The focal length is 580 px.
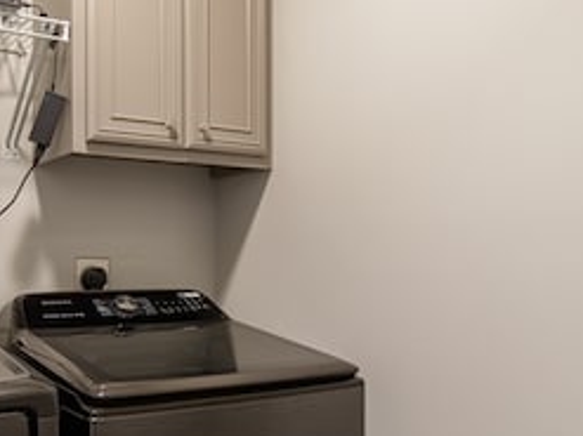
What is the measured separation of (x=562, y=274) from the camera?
1.32 m

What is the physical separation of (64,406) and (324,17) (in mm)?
1326

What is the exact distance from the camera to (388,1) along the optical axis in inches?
65.4

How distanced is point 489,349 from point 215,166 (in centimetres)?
97

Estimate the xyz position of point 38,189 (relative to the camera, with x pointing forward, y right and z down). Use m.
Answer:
(1.70, -0.80, -0.09)

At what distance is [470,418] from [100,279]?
109cm

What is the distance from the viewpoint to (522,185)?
55.0 inches

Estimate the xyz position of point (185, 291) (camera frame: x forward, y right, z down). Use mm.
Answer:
(1840, -355, 237)

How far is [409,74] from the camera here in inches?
63.2

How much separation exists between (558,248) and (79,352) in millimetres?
1028

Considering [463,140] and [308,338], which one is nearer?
[463,140]

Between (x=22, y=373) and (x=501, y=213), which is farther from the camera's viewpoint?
(x=501, y=213)

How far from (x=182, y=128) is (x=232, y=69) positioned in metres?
0.27

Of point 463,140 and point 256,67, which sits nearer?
point 463,140

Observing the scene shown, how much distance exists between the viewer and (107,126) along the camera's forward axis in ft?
5.06

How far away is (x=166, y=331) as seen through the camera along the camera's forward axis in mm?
1575

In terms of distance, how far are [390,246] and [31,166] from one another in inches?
41.8

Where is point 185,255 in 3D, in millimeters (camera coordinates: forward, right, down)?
(2054, -396, 137)

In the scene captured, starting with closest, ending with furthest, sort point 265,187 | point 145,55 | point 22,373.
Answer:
1. point 22,373
2. point 145,55
3. point 265,187

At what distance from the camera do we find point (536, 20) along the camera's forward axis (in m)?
1.39

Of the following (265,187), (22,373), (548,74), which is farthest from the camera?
(265,187)

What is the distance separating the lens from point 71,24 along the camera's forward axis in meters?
1.49

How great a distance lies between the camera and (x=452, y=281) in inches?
58.6
